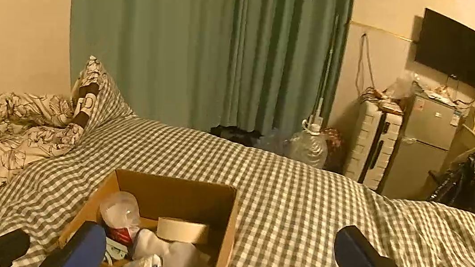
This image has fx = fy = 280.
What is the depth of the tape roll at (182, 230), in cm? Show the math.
True span ≈ 7.8 cm
Edge pixels: (156, 227), (205, 235)
Span in pixels = √((205 − 156)² + (235 − 227)²) = 50 px
Distance from the camera = focal length × true span / span in pixels = 280 × 7.8 / 50 = 43.7 cm
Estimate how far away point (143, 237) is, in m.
0.408
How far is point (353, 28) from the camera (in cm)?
183.0
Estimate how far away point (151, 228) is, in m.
0.478
